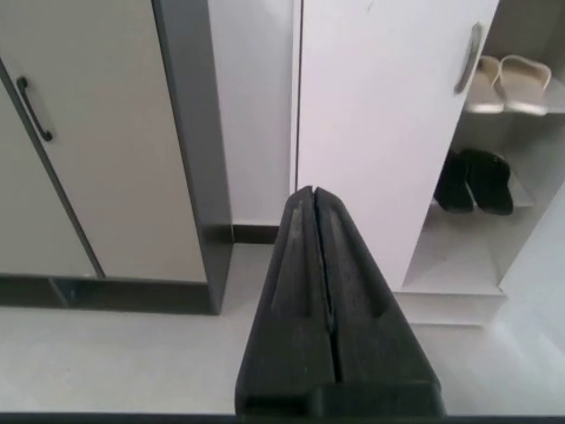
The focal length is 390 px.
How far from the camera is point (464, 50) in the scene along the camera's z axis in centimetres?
51.3

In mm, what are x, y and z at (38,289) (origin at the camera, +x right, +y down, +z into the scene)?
(-604, 191, 948)

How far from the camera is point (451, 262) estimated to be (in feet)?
2.983

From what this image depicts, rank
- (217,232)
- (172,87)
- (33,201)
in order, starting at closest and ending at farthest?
(172,87) → (33,201) → (217,232)

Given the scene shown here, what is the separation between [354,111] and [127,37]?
1.073 ft

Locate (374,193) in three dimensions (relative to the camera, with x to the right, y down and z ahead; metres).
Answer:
(0.159, -0.031, 0.676)

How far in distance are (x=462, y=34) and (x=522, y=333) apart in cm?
75.3

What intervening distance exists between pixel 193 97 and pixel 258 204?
440 millimetres

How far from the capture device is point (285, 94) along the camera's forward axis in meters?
0.848

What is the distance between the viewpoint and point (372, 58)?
52.4 centimetres

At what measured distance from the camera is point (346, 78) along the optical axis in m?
0.543

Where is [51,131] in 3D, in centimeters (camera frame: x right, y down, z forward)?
(-37.0, -12.9, 61.7)

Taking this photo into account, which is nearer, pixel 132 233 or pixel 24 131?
pixel 24 131

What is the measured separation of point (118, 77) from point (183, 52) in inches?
4.01

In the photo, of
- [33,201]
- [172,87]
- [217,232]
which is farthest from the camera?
[217,232]

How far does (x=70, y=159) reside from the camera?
652mm

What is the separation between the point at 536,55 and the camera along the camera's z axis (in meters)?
0.770

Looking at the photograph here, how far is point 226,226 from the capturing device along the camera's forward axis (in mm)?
1004

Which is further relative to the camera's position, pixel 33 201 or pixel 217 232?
pixel 217 232

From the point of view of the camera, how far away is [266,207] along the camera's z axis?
1.054 meters

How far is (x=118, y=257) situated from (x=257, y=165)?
384 mm

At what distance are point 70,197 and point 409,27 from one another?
0.624 meters

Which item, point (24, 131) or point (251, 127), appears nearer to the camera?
point (24, 131)
